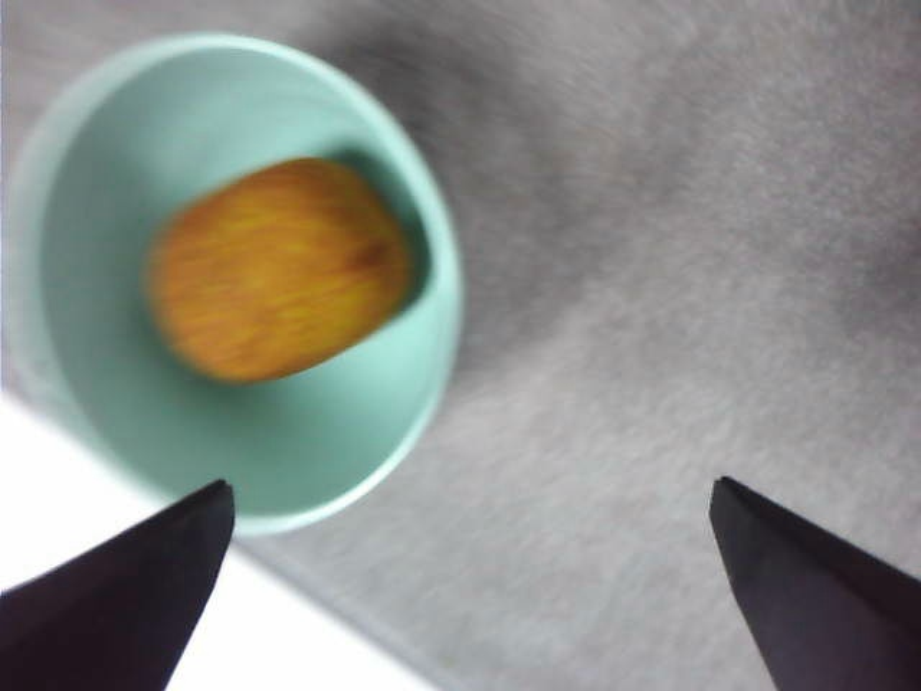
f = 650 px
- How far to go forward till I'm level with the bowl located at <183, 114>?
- about 3.2in
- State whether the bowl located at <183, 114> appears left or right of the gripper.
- left
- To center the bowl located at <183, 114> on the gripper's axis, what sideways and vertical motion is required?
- left by 3.1in, up by 2.6in
